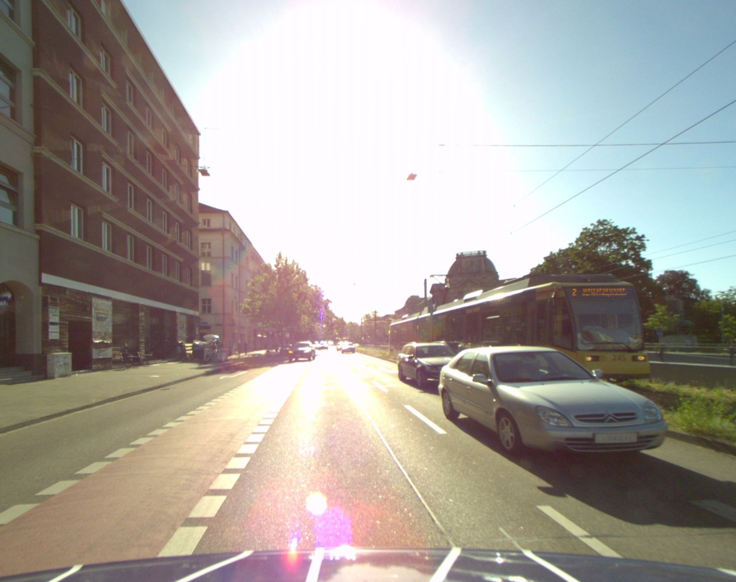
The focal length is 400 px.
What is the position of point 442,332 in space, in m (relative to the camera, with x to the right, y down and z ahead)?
(3.68, 2.23, 21.19)

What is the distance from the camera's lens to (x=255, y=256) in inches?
2674

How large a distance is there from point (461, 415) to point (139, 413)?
7.84 m

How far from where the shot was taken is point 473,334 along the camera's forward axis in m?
17.1

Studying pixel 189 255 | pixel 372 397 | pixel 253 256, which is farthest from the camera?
pixel 253 256

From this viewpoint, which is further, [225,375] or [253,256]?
[253,256]

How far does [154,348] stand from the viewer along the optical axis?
28.5 metres

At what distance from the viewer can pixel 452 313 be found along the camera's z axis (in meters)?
20.1

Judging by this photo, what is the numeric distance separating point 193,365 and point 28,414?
18120 mm

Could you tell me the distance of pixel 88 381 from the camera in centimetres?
1515

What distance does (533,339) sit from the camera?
41.8 ft

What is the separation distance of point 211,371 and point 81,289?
303 inches

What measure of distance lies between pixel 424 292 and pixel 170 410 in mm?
31838

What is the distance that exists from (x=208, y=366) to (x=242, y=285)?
96.9 ft

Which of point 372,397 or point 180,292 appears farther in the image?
point 180,292

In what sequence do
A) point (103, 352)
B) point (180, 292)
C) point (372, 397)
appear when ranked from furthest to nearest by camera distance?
point (180, 292)
point (103, 352)
point (372, 397)

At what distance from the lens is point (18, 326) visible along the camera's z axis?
14405 mm

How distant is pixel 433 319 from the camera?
23312 millimetres

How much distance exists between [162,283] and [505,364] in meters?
26.5

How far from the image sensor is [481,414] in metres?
6.12

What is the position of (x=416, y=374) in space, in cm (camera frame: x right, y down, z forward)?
(151, 277, 1326)

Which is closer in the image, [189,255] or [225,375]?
[225,375]

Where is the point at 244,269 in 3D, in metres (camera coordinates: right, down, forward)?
(-17.10, -2.79, 54.17)
